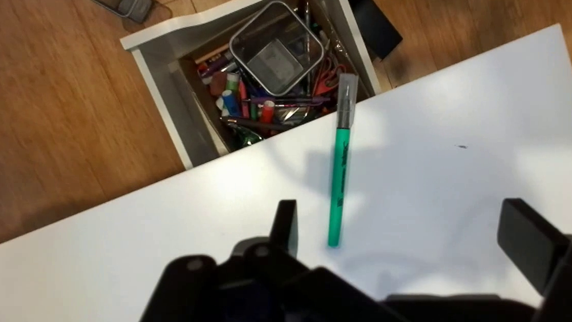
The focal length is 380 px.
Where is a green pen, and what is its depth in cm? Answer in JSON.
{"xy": [346, 102], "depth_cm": 28.4}
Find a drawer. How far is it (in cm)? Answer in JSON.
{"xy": [162, 44], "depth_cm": 54.6}
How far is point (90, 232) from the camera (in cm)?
29.1
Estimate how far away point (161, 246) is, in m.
0.30
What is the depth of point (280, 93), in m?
0.59
